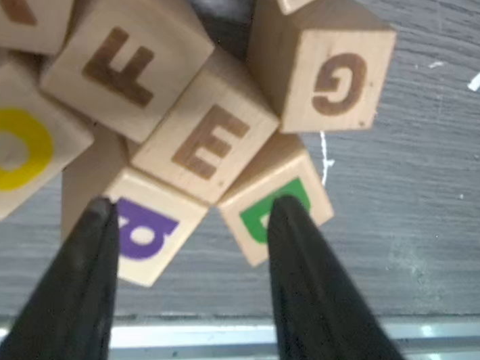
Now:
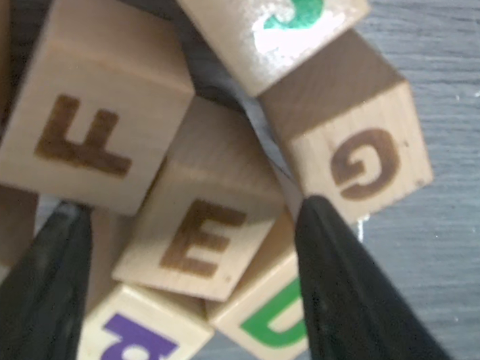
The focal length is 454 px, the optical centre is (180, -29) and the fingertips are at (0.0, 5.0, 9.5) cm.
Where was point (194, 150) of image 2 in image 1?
[219, 66]
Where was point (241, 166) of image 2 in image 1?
[250, 88]
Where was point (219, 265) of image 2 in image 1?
[217, 169]
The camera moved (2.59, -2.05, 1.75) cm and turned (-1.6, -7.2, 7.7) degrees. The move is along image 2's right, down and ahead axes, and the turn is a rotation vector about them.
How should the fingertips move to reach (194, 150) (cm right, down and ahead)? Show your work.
Same point in image 1: (219, 66)
Lens distortion: small
With the camera's turn undone = (219, 66) rotated by (1.6, 7.2, -7.7) degrees = (289, 45)
Parallax in y = 45 - 150 = -105 px
Pixels from centre = 45 - (-29) = 74 px
Depth = (focal length * move down - pixels from centre * move ahead) / parallax = (454 * (-2.05) - 74 * 1.75) / (-105) = (-930.7 - 129.5) / (-105) = -1060.2 / (-105) = 10.1 cm
Right of the camera ~ 0.3 cm
Down from the camera ~ 3.7 cm
From the fingertips = (right, down, depth) - fingertips = (0.3, 3.7, 10.1) - (0.0, 5.0, 9.5) = (0.3, -1.3, 0.6) cm
Between the fingers? maybe
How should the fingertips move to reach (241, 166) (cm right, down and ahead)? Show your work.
Same point in image 1: (250, 88)
Lens distortion: small
With the camera's turn undone = (250, 88) rotated by (1.6, 7.2, -7.7) degrees = (324, 63)
Parallax in y = 63 - 166 = -103 px
Pixels from centre = 63 - (-29) = 92 px
Depth = (focal length * move down - pixels from centre * move ahead) / parallax = (454 * (-2.05) - 92 * 1.75) / (-103) = (-930.7 - 161) / (-103) = -1091.7 / (-103) = 10.6 cm
Right of the camera ~ 1.4 cm
Down from the camera ~ 4.3 cm
From the fingertips = (right, down, depth) - fingertips = (1.4, 4.3, 10.6) - (0.0, 5.0, 9.5) = (1.4, -0.7, 1.1) cm
Between the fingers? maybe
